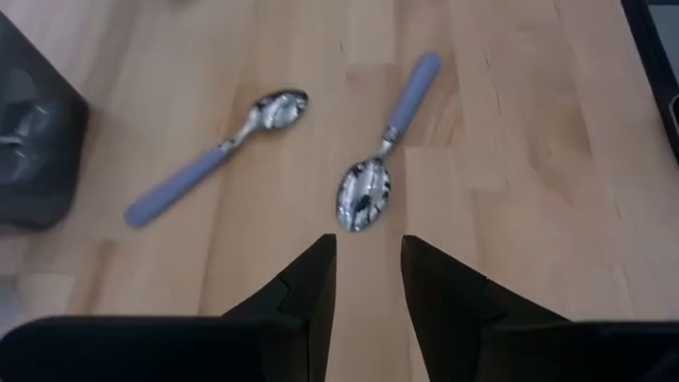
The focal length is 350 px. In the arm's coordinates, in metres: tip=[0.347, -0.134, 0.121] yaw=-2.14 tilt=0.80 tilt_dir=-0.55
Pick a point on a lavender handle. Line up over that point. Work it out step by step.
Lavender handle: at (413, 93)
Spot straight below the gripper: (362, 309)
Gap right in the picture ≈ 0.045 m
Gap up in the picture ≈ 0.163 m
Picture right, in the arm's axes = (cos(yaw), sin(yaw)) = (cos(-2.14), sin(-2.14)) = (-0.539, -0.842)
Picture up, in the arm's axes = (-sin(yaw), cos(yaw)) = (0.842, -0.539)
Move = gap right × picture right + gap up × picture up = 0.045 × (-0.539, -0.842) + 0.163 × (0.842, -0.539) = (0.113, -0.126) m
Goal = tip + move = (0.347, -0.134) + (0.113, -0.126) = (0.460, -0.260) m
Distance to move = √(0.113² + (-0.126)²) = 0.169 m
Lined up before moving (within 0.02 m)? 0.169 ≥ 0.02, so no
